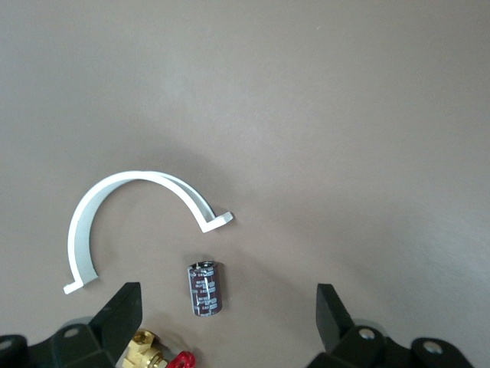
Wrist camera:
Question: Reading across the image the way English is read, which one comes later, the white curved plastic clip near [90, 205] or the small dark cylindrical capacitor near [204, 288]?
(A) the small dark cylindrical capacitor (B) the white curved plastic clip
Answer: (A)

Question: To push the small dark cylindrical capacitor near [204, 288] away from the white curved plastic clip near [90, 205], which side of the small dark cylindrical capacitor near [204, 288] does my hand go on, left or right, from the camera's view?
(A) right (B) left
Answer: (B)

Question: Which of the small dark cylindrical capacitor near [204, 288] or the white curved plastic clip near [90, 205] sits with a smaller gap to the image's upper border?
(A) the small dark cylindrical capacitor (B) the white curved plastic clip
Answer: (B)

